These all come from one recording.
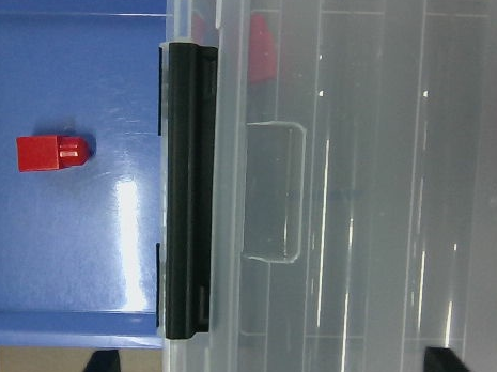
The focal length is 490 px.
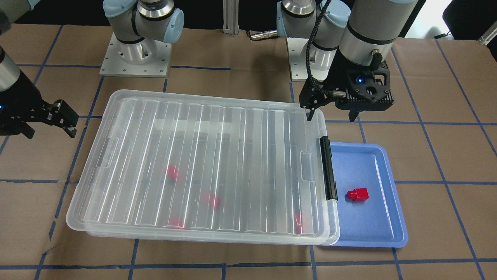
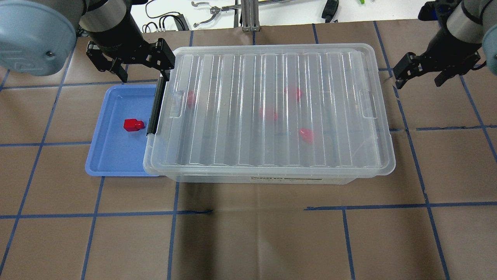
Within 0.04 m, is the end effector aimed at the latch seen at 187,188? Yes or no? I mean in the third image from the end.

No.

